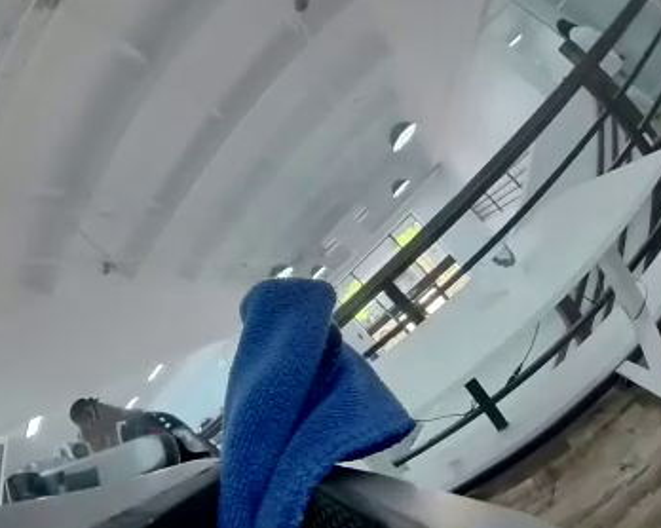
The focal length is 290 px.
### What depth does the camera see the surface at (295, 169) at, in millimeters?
Around 4929 millimeters.

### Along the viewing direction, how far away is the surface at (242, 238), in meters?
Its depth is about 4.941 meters.

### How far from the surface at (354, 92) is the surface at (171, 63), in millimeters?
Roughly 3160 millimeters.

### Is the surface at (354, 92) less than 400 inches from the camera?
yes

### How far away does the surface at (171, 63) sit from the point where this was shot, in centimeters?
Roughly 233.3 centimeters from the viewpoint.

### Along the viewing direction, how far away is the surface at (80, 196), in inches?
The surface at (80, 196) sits about 89.6 inches away.

